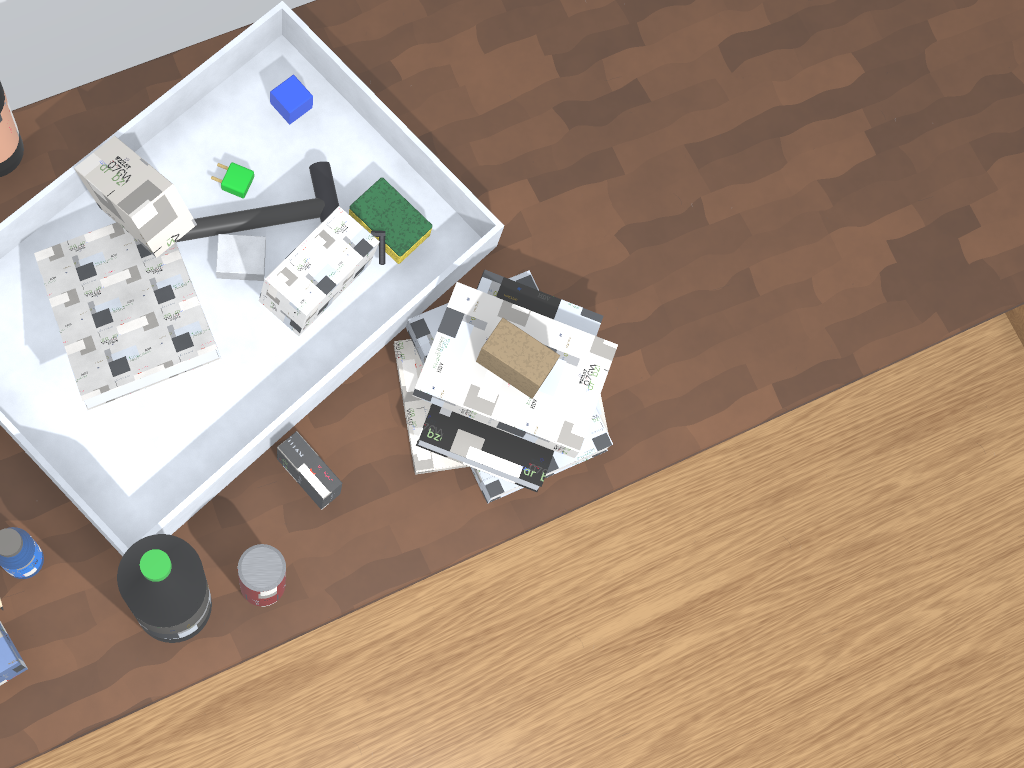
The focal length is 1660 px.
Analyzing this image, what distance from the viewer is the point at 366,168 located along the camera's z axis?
2.11 metres

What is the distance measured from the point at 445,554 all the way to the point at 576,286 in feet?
1.26

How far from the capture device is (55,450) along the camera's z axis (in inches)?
77.38

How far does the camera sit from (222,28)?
8.800 feet

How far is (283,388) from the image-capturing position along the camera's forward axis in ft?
6.63

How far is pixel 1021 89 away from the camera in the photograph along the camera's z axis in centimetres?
227.4

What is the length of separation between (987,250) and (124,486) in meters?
1.16

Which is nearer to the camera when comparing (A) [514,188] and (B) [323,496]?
(B) [323,496]

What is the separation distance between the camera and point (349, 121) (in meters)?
2.12

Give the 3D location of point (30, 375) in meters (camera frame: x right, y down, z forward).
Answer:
(-0.576, -0.010, 1.984)

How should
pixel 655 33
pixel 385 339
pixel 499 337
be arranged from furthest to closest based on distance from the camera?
pixel 655 33 → pixel 385 339 → pixel 499 337

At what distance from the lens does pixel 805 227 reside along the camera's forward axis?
7.141 feet

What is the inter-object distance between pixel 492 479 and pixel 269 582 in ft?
1.00

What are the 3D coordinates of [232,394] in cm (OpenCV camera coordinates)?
(-33.9, 1.3, 201.2)

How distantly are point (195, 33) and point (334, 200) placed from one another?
73.3cm

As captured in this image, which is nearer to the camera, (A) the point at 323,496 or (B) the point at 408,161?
(A) the point at 323,496

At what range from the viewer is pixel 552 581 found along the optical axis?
108.25 inches
